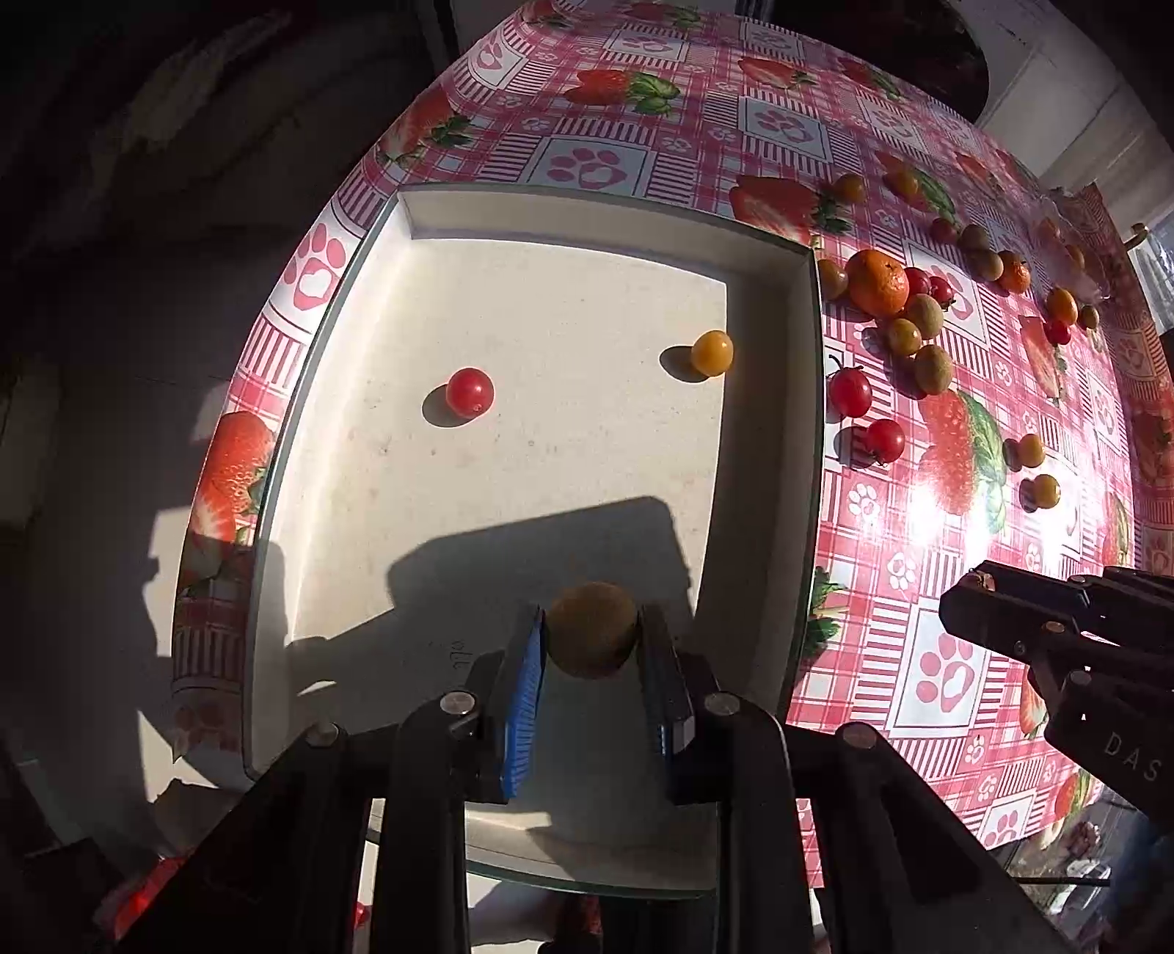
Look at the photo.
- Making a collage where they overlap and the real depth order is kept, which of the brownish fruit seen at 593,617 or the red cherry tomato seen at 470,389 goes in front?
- The brownish fruit.
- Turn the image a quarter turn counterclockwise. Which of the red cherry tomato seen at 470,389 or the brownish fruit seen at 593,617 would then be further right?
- The brownish fruit.
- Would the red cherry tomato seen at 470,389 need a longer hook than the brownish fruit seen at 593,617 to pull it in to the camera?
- Yes.
